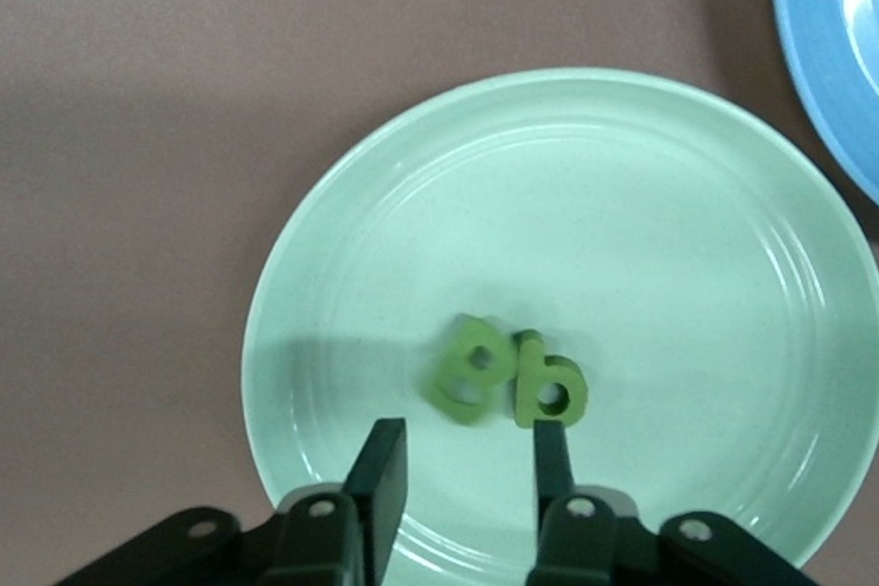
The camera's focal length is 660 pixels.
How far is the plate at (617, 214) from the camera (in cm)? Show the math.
Real size ≈ 19.2 cm
Edges: (245, 414), (874, 268)
Size in pixels = √((874 - 245)² + (414 - 268)²) = 646 px
Distance = focal length · real size / size in pixels = 660 · 19.2 / 646 = 19.6 cm
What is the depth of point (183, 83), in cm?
20.2
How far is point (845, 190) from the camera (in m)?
0.215
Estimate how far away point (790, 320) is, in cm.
21.5
